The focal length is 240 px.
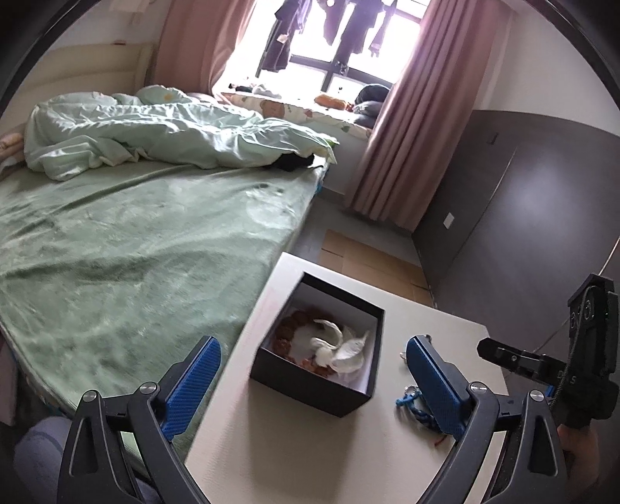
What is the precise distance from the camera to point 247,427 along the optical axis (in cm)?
16.9

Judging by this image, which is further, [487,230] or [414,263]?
[414,263]

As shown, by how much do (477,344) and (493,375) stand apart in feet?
0.233

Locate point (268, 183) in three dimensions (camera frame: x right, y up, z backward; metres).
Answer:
(-0.115, 0.230, -0.598)

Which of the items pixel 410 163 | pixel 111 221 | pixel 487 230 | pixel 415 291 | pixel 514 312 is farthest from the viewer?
pixel 410 163

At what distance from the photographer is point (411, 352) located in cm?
10.3

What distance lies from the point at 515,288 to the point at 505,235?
257 millimetres

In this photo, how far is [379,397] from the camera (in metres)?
0.234

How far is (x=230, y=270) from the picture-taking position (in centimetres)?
31.6

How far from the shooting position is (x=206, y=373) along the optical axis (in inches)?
3.60

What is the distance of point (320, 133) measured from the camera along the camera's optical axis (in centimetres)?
151.3

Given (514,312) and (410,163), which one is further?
(410,163)

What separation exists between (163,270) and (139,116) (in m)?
0.847

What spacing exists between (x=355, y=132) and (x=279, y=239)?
1437 mm

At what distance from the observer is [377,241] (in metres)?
1.539

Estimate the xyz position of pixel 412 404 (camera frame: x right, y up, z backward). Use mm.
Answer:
(116, -155, -225)

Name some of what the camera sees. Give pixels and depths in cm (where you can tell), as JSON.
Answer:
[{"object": "green sheet", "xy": [116, 252], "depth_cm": 25.2}, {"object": "dark wall panel", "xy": [523, 217]}, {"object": "white table", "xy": [295, 458], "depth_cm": 15.9}, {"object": "black open box", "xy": [360, 392]}, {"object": "white sheer pouch", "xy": [341, 349], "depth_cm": 22.6}, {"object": "brown bead bracelet", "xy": [287, 330]}]

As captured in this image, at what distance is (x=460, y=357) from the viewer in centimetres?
31.4
